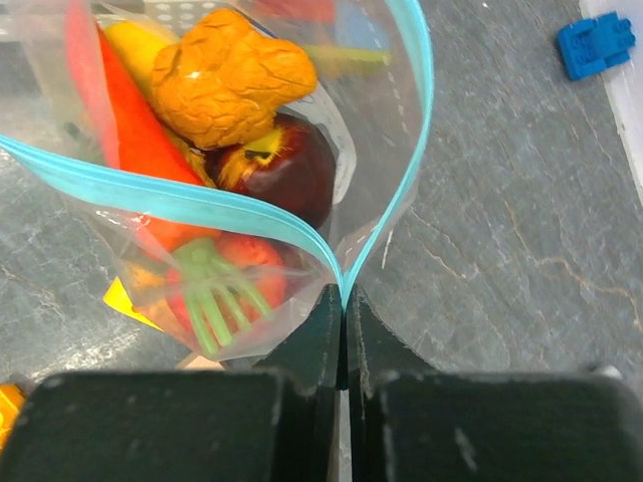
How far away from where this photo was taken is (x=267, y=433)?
33 millimetres

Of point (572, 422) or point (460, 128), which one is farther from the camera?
point (460, 128)

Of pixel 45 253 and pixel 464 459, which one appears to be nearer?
pixel 464 459

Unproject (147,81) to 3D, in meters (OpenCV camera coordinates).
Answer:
(-0.089, -0.082, 0.228)

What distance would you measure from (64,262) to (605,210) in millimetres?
527

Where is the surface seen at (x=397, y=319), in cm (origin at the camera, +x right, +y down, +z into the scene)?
(7.0, 7.3, 39.6)

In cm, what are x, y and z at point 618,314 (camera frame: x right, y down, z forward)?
(34.0, 8.4, 47.2)

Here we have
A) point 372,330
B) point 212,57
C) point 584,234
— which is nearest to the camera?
point 372,330

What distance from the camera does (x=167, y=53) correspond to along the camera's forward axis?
219 millimetres

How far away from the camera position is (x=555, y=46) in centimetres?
44.9

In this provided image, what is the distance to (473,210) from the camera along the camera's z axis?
0.419 meters

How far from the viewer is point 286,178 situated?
23.2 cm

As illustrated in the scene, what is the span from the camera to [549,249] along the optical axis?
0.445m

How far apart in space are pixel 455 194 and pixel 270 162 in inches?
9.50

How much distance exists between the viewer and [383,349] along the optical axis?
89 millimetres

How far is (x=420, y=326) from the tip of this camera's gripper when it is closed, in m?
0.275

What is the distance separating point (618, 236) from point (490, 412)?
1.804 feet

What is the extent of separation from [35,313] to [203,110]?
0.695 ft

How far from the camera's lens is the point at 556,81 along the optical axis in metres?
0.450

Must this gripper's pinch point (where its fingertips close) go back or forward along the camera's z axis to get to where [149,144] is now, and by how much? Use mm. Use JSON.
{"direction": "forward", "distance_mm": 57}

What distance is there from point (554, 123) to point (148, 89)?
40.6cm

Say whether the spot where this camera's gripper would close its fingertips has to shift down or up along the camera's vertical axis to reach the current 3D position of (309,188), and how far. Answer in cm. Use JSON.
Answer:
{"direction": "up", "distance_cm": 4.6}

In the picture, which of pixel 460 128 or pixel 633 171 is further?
pixel 633 171

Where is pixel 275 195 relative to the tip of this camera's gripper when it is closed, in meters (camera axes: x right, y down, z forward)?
(-0.032, -0.041, 0.081)

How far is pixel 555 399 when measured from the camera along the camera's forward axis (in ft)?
0.104

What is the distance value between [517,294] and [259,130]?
0.331 meters

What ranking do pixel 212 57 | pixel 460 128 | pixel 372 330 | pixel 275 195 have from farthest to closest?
1. pixel 460 128
2. pixel 275 195
3. pixel 212 57
4. pixel 372 330
